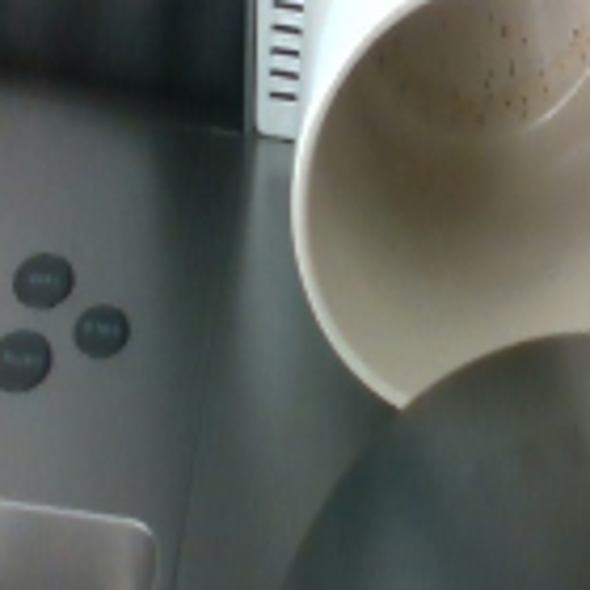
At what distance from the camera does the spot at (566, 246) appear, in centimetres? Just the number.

28.2

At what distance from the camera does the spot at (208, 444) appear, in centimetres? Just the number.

27.4

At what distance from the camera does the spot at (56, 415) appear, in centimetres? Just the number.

27.7

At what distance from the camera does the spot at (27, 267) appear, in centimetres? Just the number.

30.6

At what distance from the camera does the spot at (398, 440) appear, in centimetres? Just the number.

14.1

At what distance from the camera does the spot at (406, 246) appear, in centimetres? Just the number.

29.2

